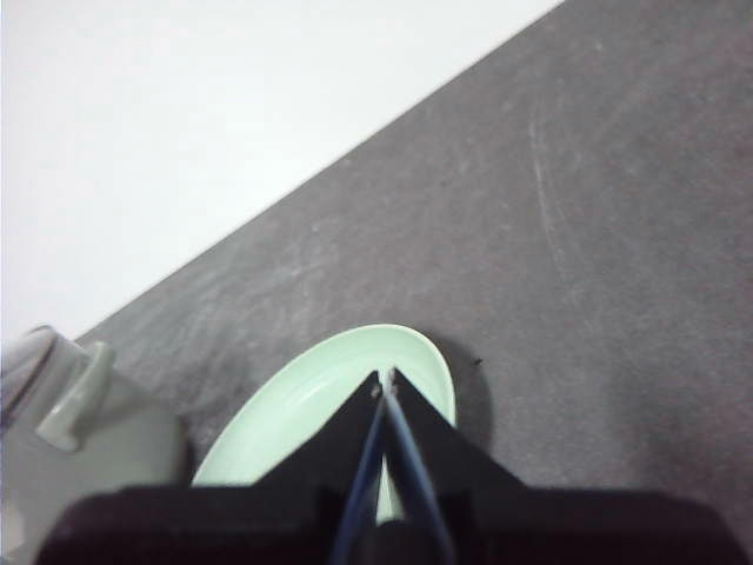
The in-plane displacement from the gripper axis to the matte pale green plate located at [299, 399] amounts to 6 cm to the left and 14 cm down.
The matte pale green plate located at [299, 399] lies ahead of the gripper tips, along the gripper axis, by 20 cm.
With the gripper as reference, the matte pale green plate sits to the left.
